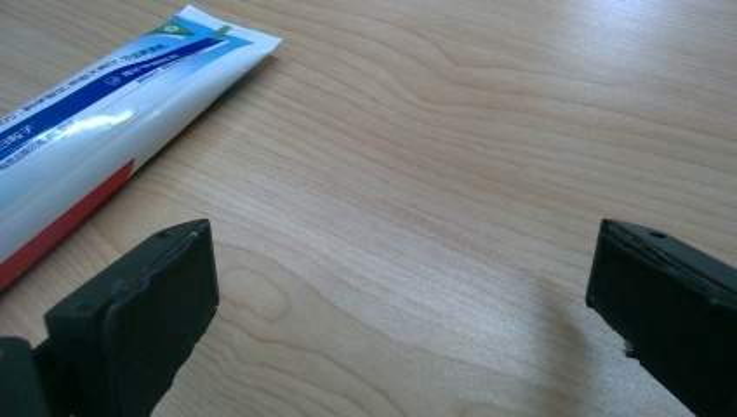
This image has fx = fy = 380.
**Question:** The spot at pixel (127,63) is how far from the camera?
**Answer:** It's roughly 14.2cm from the lens.

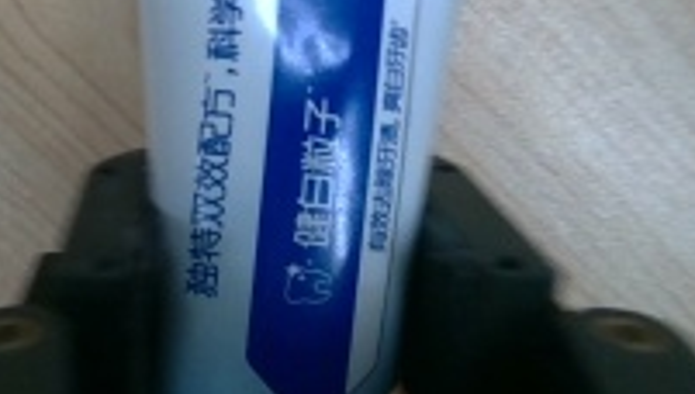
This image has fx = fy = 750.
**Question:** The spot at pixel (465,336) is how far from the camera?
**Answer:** It's roughly 7.5cm from the lens.

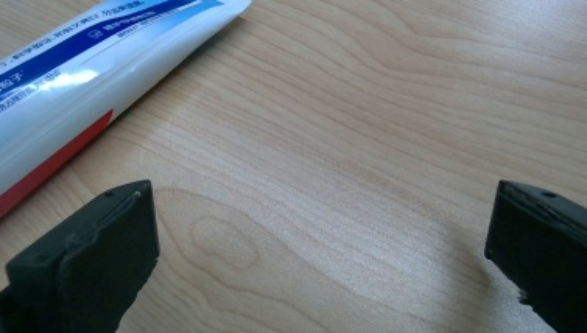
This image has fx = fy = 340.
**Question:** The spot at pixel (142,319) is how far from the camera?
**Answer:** It's roughly 10.0cm from the lens.

